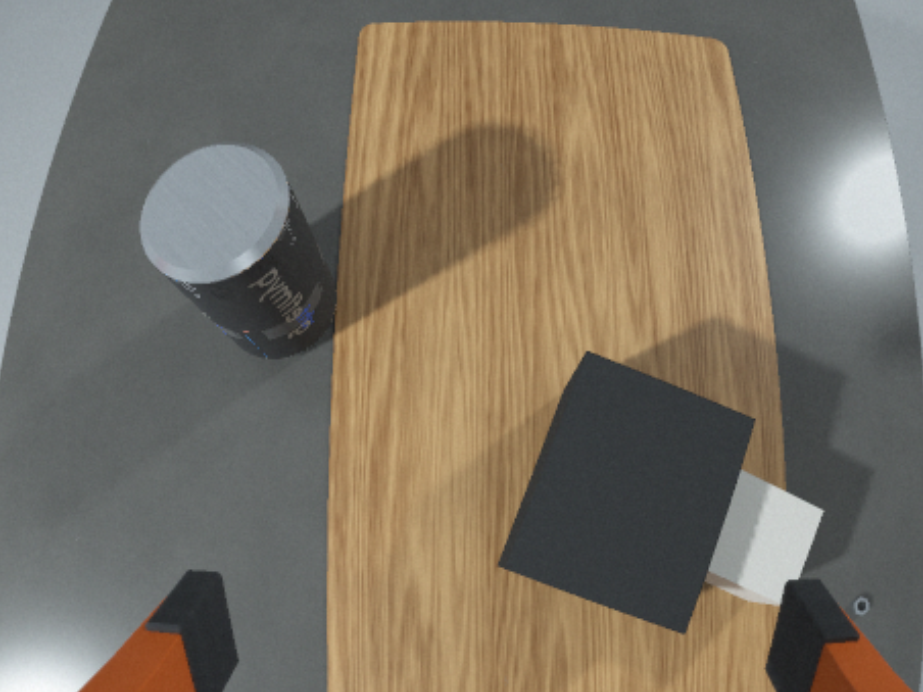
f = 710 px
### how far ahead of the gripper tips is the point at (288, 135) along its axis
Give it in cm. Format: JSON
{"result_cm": 33}

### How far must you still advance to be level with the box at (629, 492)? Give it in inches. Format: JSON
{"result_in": 6}

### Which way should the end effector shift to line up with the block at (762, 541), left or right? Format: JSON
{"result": "right"}

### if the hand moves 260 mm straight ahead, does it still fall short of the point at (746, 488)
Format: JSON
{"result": false}

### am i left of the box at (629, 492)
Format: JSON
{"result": true}

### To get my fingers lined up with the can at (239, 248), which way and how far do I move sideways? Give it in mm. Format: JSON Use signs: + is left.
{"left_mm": 103}

